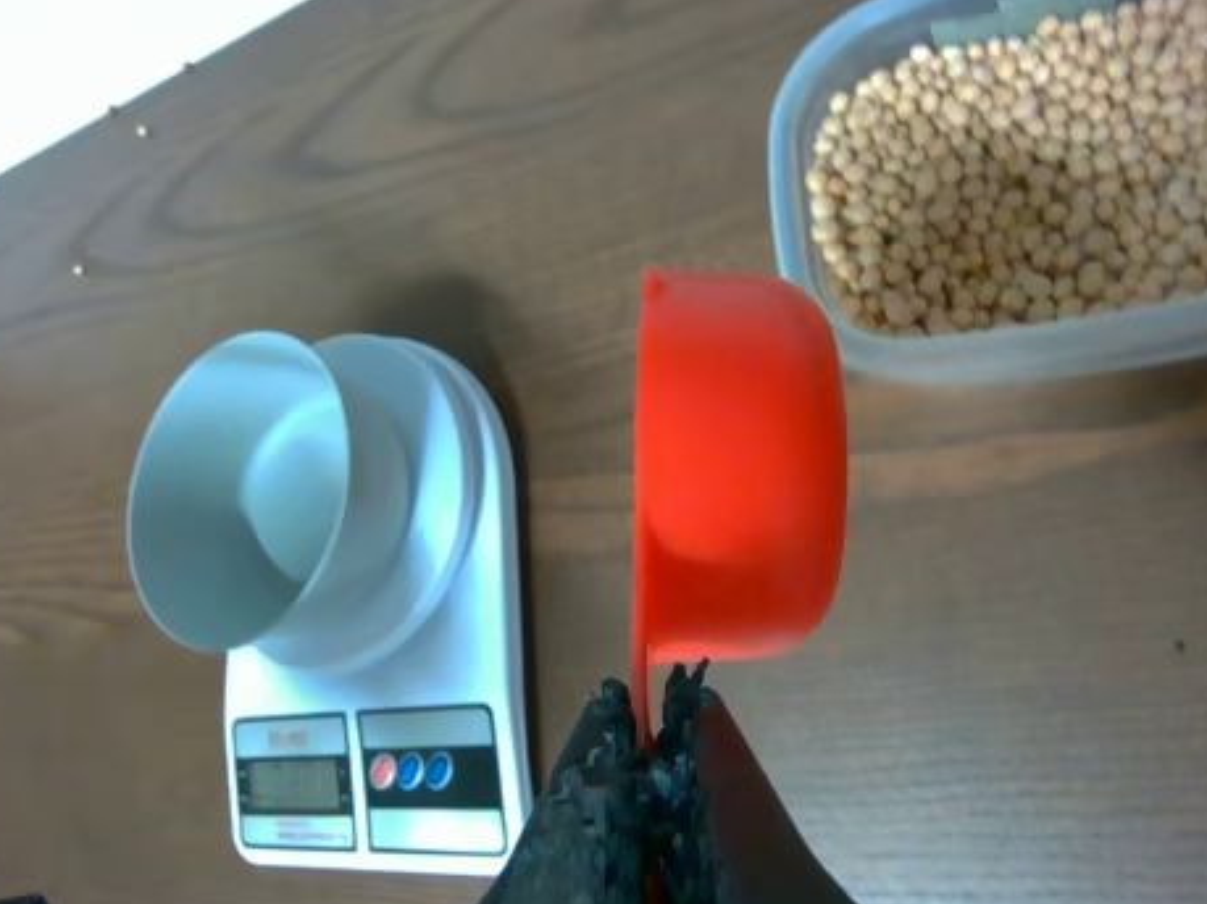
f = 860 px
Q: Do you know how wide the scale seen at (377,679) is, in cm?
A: 13.6
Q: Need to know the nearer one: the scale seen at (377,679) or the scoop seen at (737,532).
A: scoop
